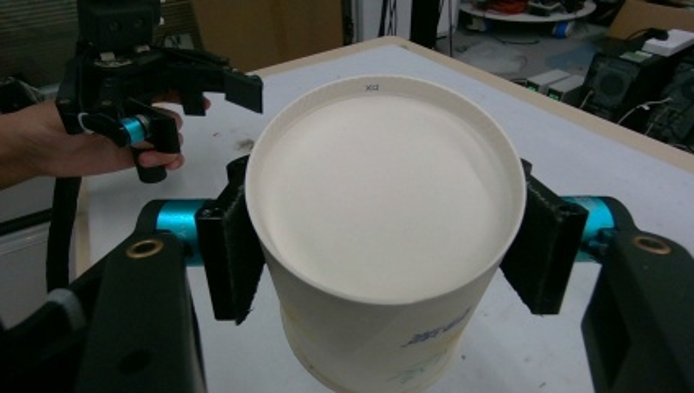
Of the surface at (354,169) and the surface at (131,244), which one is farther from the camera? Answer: As for the surface at (131,244) and the surface at (354,169), the farther away is the surface at (354,169).
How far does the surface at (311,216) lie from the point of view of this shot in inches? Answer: The depth at the surface at (311,216) is 3.3 in.
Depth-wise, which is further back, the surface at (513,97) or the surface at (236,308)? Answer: Seen from the camera, of the surface at (513,97) and the surface at (236,308) the further one is the surface at (513,97).
